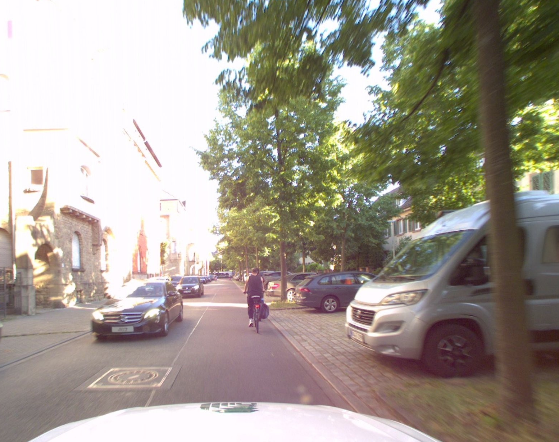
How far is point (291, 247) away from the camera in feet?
127

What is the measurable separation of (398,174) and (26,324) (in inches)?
462

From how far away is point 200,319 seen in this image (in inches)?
453

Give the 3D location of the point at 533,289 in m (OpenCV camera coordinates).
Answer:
(3.37, 0.95, 5.25)

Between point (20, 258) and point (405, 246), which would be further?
point (20, 258)

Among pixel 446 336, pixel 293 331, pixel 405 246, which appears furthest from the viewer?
pixel 293 331

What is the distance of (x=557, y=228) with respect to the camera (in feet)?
18.0

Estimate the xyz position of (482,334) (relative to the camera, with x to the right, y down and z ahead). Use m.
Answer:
(2.65, 1.51, 4.97)

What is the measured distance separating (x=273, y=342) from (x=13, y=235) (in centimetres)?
1487

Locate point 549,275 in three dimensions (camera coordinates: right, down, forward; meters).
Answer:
(3.56, 0.77, 5.28)

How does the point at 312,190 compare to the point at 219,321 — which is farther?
the point at 312,190

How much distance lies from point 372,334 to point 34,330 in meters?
9.42

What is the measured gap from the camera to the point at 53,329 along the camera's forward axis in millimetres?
9284

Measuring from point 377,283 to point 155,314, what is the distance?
17.4ft

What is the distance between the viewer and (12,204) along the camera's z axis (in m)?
15.4

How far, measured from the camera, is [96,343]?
736cm

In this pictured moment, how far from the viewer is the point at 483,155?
11.1 ft

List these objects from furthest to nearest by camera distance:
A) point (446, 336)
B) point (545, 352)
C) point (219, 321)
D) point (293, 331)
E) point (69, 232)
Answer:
point (69, 232) → point (219, 321) → point (293, 331) → point (545, 352) → point (446, 336)

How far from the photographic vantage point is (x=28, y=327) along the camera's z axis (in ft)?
31.5

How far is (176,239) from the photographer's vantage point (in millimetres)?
57119

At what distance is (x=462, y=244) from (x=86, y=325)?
10.5 metres

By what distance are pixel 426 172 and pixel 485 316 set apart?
2052 millimetres

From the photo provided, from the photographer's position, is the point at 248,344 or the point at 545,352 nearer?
the point at 545,352
